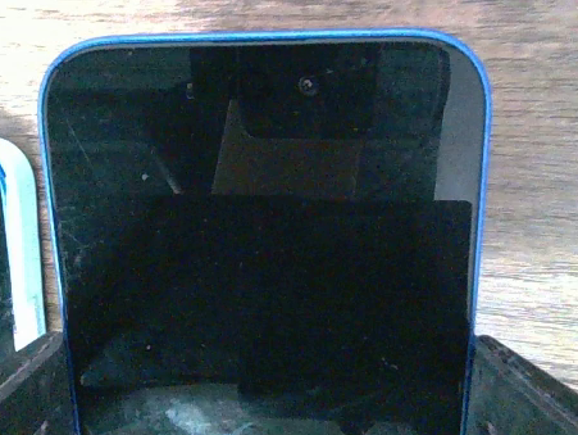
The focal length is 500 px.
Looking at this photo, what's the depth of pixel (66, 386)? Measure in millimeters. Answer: approx. 75 mm
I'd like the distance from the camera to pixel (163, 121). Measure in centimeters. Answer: approx. 7.8 cm
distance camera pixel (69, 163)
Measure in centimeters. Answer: approx. 7.9 cm
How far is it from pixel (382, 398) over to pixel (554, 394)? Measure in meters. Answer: approx. 0.029 m
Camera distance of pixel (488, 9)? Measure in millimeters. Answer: approx. 117 mm
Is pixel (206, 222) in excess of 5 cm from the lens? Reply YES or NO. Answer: YES
